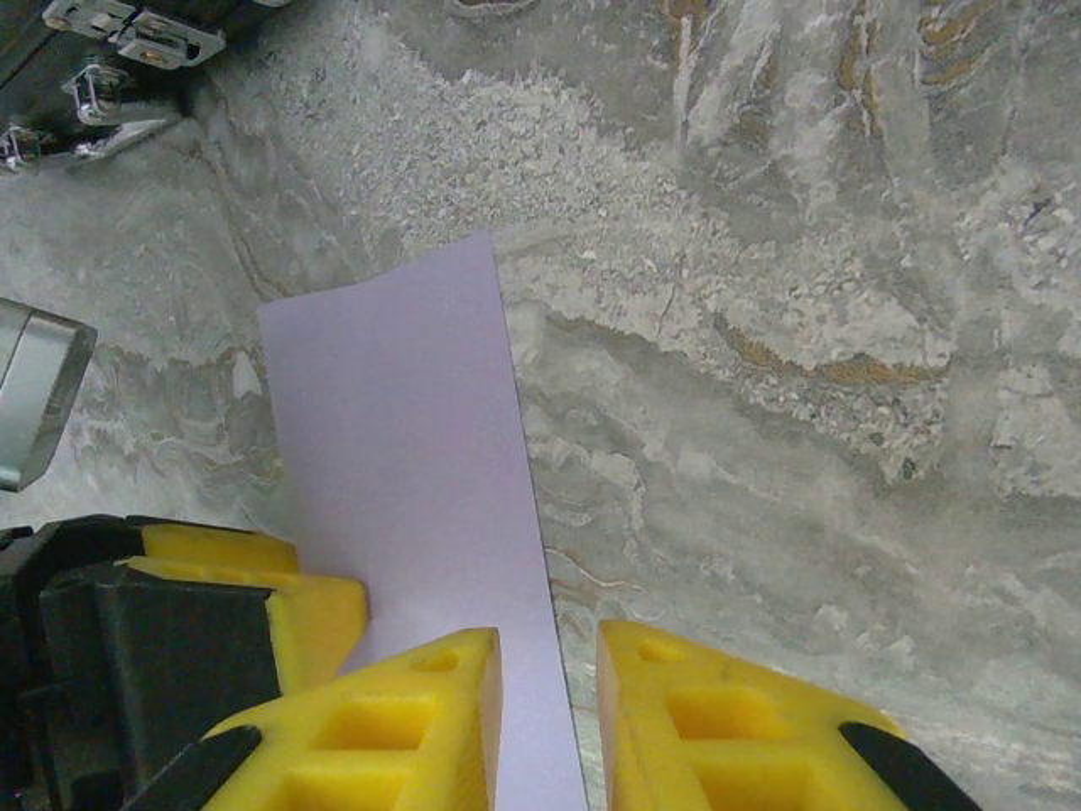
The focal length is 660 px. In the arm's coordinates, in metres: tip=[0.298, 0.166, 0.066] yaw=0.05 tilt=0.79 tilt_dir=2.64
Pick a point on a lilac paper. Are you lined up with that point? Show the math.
Lilac paper: pixel (392, 372)
Spot straight below the gripper: (715, 566)
Error right in the picture ≈ -0.098 m
Error up in the picture ≈ 0.040 m
Picture right, in the arm's axes = (cos(yaw), sin(yaw)) = (cos(0.05), sin(0.05)) = (0.999, 0.050)
Picture up, in the arm's axes = (-sin(yaw), cos(yaw)) = (-0.050, 0.999)
Move = error right × picture right + error up × picture up = -0.098 × (0.999, 0.050) + 0.040 × (-0.050, 0.999) = (-0.100, 0.035) m
Target = tip + move = (0.298, 0.166) + (-0.100, 0.035) = (0.198, 0.201) m
Distance to move = √((-0.100)² + 0.035²) = 0.106 m
Lined up (within 0.02 m)? 0.106 ≥ 0.02, so no
